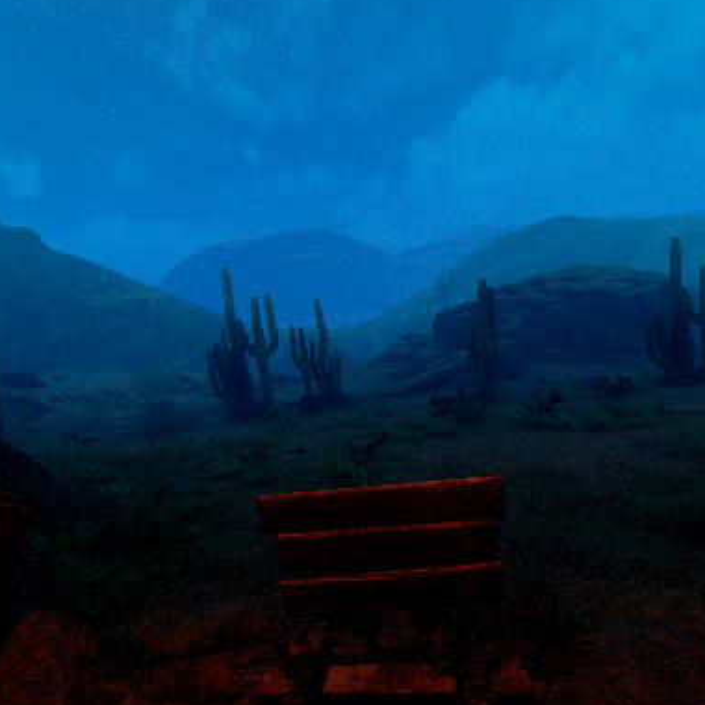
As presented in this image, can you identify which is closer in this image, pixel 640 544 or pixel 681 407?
pixel 640 544

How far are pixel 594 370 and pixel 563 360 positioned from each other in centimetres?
339

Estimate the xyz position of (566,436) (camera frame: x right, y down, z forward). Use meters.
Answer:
(3.80, 1.59, 10.82)

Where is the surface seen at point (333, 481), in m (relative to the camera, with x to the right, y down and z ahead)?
(-0.31, 1.99, 8.77)

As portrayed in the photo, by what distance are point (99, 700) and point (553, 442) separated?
904 centimetres

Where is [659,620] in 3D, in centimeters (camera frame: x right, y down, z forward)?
(181, 161, 347)

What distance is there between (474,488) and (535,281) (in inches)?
1307

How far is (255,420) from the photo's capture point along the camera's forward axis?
2034 cm

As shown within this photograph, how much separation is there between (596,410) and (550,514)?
5.49 meters

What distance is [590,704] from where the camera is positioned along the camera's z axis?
248 cm

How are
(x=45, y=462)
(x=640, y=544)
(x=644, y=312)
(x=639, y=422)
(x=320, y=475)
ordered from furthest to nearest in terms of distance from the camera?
(x=644, y=312)
(x=45, y=462)
(x=639, y=422)
(x=320, y=475)
(x=640, y=544)

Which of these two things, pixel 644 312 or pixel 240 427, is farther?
pixel 644 312

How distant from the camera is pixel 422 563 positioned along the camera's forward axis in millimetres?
2788

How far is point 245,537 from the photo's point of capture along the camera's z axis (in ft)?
21.4

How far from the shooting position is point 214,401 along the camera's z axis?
99.3ft

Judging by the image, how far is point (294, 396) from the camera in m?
29.5

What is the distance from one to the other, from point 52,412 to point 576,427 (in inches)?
1002

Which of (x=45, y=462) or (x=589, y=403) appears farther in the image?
(x=589, y=403)

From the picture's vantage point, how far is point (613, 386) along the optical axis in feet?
50.3

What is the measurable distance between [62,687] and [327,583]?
1.47 metres

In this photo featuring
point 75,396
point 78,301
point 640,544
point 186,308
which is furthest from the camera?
point 186,308

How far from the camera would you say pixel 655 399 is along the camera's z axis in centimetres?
1429

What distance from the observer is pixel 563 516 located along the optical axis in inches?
244
